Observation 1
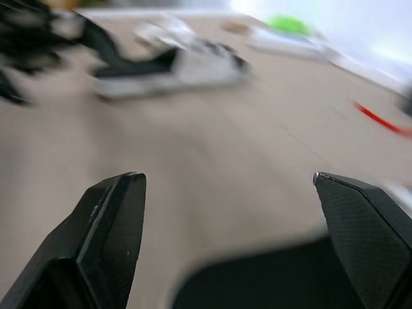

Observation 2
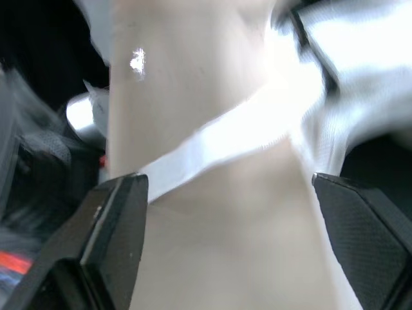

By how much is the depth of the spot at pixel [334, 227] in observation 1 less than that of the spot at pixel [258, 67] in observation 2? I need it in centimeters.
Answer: 10.0 cm
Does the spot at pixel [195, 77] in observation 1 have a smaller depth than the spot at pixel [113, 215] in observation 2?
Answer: no
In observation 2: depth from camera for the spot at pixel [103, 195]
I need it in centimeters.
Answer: 7.1 cm
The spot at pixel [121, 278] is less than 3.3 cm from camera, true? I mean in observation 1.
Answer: no
